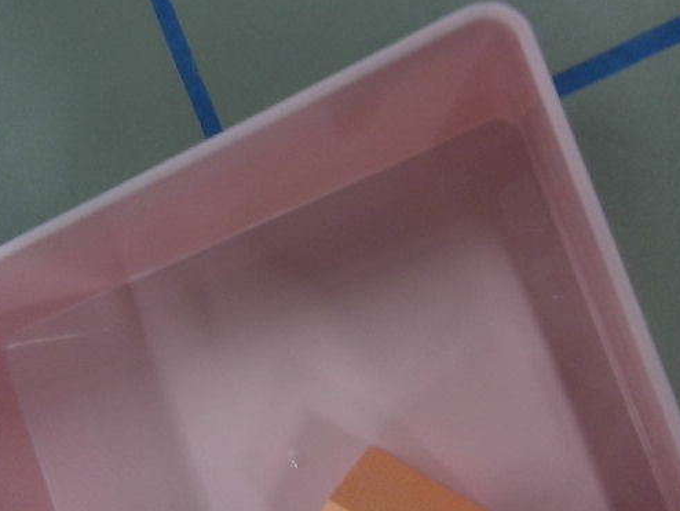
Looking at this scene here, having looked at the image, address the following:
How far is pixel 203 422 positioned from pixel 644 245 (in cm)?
21.7

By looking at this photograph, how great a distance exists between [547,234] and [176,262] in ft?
0.571

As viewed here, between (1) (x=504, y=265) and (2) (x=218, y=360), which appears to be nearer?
(1) (x=504, y=265)

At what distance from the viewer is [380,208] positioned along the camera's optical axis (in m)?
0.280

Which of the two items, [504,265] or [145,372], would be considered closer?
[504,265]

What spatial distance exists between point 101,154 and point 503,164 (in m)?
0.200

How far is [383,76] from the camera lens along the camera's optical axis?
0.562 feet

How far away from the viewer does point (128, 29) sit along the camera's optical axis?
12.55 inches

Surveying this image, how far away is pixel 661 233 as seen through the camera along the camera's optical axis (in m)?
0.247

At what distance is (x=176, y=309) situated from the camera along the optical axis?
12.39 inches

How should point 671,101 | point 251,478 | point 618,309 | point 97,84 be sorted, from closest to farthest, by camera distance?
point 618,309 → point 671,101 → point 251,478 → point 97,84

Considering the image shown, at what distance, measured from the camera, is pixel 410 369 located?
279 millimetres

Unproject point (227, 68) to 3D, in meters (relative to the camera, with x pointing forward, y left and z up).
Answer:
(0.303, 0.053, 0.089)

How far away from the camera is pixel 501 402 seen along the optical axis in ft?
0.877

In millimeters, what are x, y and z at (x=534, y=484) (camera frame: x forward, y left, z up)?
(264, -82, -96)

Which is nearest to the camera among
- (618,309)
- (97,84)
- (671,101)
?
(618,309)

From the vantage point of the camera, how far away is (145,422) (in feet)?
1.062

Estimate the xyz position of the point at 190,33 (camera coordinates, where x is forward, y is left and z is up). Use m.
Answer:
(0.309, 0.072, 0.107)

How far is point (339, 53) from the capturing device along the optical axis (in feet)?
0.937

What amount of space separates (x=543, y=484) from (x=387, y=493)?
6.8 centimetres

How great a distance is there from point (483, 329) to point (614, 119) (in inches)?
3.97

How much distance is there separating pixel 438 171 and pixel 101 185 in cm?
17.3
